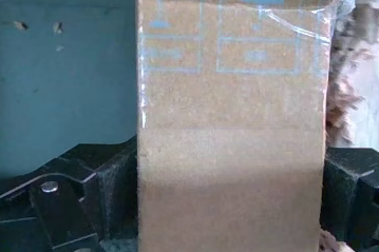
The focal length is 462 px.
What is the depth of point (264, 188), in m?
0.129
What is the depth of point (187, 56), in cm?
12.1
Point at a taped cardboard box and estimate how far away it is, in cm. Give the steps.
Location: (235, 61)
Edge pixels: (139, 89), (324, 97)
Span in pixels = sqrt((324 - 139)^2 + (97 - 89)^2) = 185 px
Real span ≈ 5.0 cm
Distance = focal length * real span / span in pixels = 462 * 5.0 / 185 = 12.5 cm
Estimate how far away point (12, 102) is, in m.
0.423
